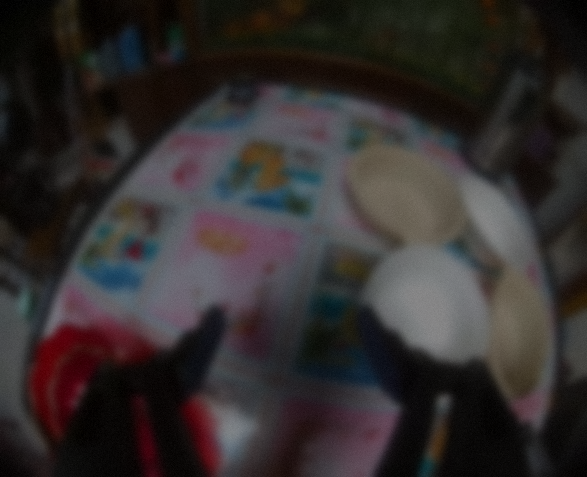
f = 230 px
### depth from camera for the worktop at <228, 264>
20.4 cm

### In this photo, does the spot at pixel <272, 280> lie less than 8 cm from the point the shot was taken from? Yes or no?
no

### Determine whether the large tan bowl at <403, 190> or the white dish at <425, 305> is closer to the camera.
the white dish

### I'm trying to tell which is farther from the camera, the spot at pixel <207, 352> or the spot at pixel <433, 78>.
the spot at pixel <433, 78>

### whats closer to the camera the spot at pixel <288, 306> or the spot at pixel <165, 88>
the spot at pixel <288, 306>

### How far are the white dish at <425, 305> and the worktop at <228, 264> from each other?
18.6 cm

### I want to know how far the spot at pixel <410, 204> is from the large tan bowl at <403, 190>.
2.2 cm

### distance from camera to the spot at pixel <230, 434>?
12.7 cm

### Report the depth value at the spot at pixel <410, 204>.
25.4 cm

